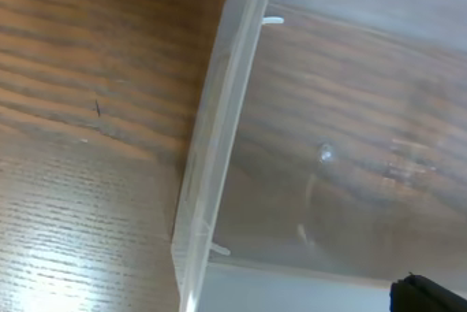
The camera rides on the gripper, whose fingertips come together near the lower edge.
| left or right from the gripper to the container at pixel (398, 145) | Right |
| forward distance from the jaw tips along the approach axis to the container | 19 centimetres |
